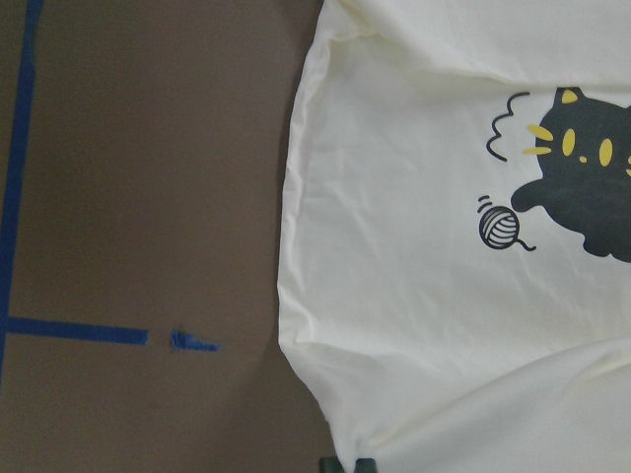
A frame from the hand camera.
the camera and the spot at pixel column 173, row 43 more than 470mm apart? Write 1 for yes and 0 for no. 0
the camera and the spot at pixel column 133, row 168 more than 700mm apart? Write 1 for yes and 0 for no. 0
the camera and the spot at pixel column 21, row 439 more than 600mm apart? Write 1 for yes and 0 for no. 0
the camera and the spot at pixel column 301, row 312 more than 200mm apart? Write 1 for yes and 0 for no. 1
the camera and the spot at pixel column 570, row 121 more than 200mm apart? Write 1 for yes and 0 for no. 1
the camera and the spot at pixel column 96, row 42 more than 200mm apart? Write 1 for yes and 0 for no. 1
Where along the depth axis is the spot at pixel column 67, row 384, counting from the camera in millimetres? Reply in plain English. Roughly 299mm from the viewpoint.
